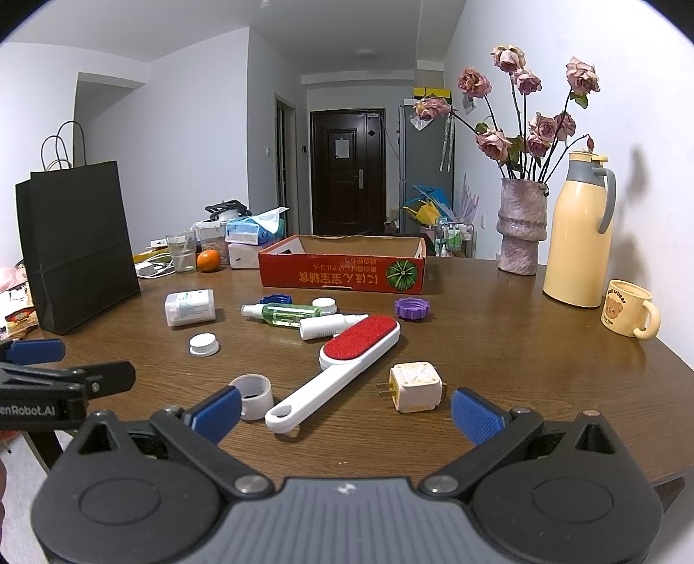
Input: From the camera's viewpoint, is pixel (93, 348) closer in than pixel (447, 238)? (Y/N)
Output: Y
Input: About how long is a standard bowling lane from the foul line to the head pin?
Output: About 18 metres (60 feet).
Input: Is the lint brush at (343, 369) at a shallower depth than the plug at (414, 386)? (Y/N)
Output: N
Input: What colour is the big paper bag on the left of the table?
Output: The paper bag is black.
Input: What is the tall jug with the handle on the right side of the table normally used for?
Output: It is normally used for holding drinks and keeping them hot or cold.
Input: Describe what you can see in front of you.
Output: You are facing a wooden table with small household items on it, including a brush, bottles, caps and a power adapter. Towards the back are an open cardboard box, a vase of flowers, a jug and a mug, with a large paper bag on the left. Behind the table, a room with white walls leads to a dark door.
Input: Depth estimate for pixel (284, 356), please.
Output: 15.6 in
